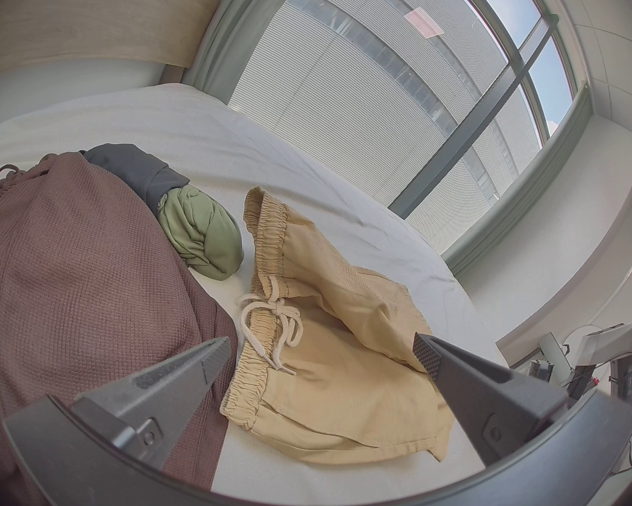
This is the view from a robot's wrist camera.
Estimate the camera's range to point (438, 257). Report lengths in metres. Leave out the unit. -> 1.267
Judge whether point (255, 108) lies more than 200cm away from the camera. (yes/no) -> No
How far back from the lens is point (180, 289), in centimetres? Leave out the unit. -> 15.5
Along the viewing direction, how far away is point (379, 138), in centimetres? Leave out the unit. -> 110.7
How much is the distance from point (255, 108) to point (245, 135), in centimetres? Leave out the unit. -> 51.2
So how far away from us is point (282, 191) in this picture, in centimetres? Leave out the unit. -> 45.4
